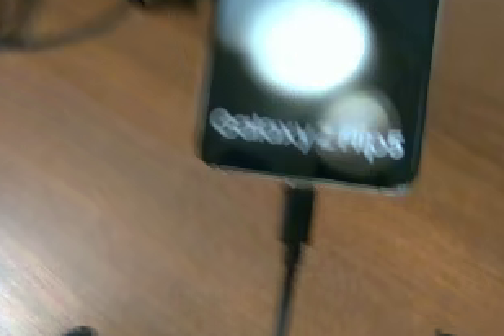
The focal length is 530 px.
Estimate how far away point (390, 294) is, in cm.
33.9
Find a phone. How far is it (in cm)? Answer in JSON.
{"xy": [313, 101], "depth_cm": 16.6}
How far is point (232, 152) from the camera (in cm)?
17.0
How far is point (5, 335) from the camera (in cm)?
37.8
